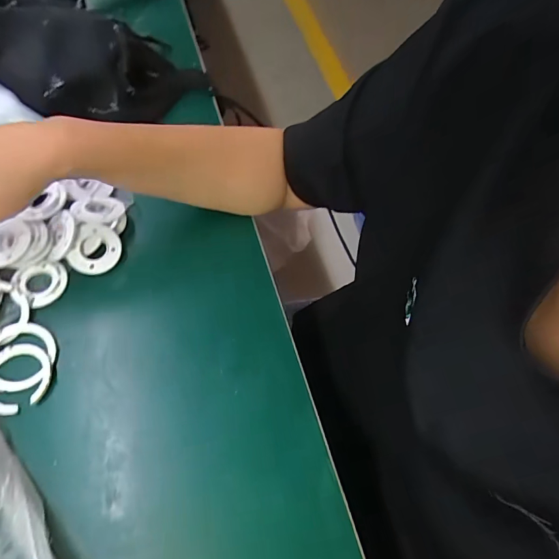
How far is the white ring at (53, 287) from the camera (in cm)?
34.4
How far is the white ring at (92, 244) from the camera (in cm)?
35.7
